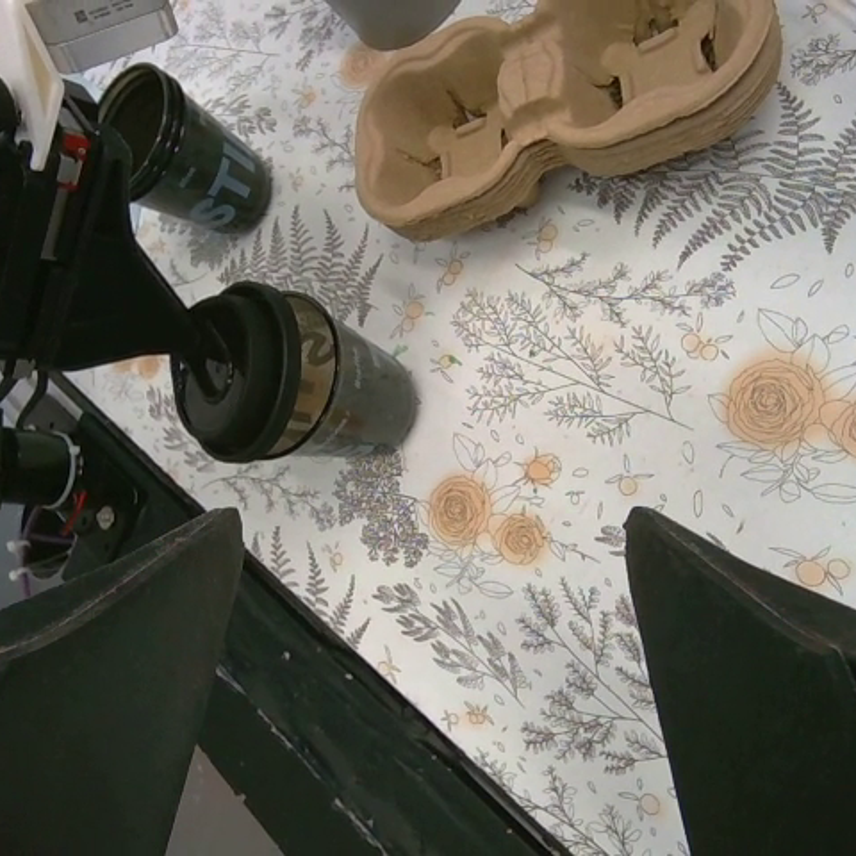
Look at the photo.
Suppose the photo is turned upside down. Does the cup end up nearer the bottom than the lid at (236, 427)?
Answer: Yes
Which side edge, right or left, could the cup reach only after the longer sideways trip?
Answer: Right
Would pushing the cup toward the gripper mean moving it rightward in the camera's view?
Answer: Yes
